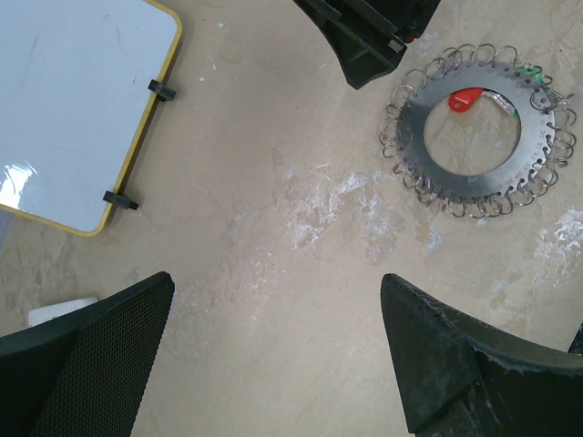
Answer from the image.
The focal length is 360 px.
Determine whether the point at (159, 306) or the point at (31, 391) is closer to the camera.
The point at (31, 391).
Nearer to camera: the point at (404, 43), or the point at (273, 406)?
The point at (404, 43).
Looking at this photo, is the point at (167, 137) farther from the camera than the point at (19, 371)? True or false?
True.
How far back from the lens is the point at (141, 108)?
0.437 meters.
